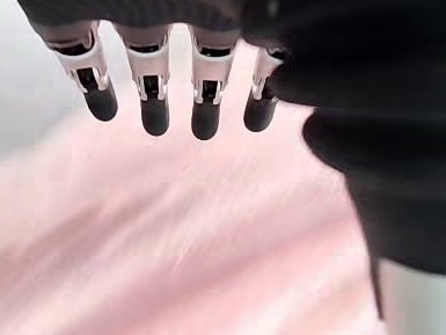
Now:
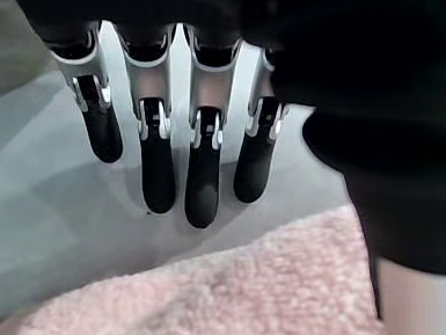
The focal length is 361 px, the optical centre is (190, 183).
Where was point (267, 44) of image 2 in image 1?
on the gripper
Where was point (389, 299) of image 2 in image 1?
on the gripper
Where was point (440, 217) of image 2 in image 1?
on the gripper
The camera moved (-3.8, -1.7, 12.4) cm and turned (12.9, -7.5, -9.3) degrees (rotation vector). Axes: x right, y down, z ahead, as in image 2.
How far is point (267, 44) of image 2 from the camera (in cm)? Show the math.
In image 1: it moves with the camera, so can't triangulate
Depth by eye ≈ 6.6 cm
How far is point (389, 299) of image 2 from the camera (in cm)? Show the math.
In image 1: it moves with the camera, so can't triangulate
Depth by eye ≈ 8.5 cm
